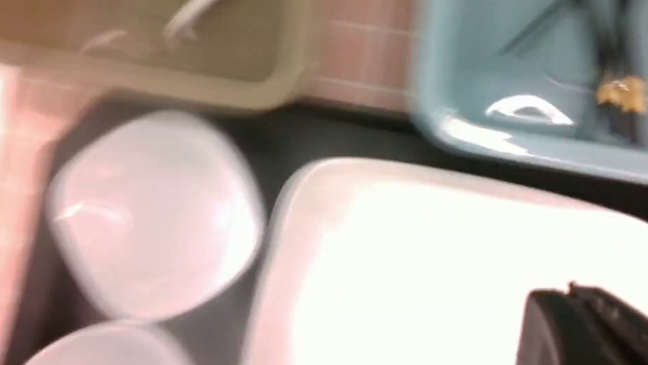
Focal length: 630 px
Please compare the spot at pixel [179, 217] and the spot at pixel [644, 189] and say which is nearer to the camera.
the spot at pixel [644, 189]

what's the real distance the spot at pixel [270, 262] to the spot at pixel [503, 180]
15.0 centimeters

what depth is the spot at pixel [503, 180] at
37.4 centimeters

